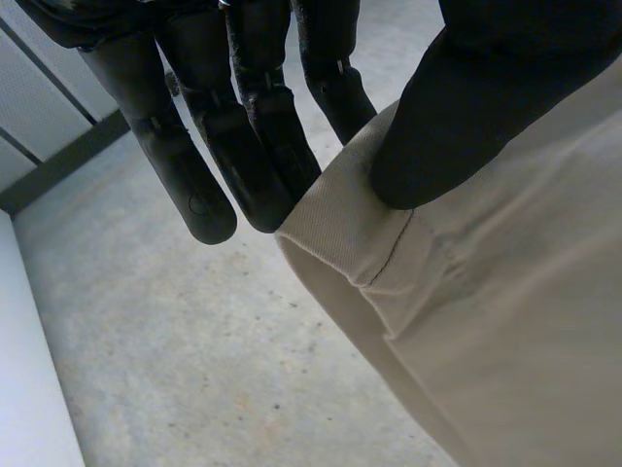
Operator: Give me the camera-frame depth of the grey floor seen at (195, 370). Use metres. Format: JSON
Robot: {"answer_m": 0.667}
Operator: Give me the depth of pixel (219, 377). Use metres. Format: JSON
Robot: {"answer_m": 0.645}
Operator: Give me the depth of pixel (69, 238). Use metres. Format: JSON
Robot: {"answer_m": 1.000}
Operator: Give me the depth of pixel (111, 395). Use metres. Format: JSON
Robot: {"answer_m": 0.691}
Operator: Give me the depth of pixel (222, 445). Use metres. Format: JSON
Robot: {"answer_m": 0.578}
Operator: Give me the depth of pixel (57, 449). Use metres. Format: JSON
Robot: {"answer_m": 0.615}
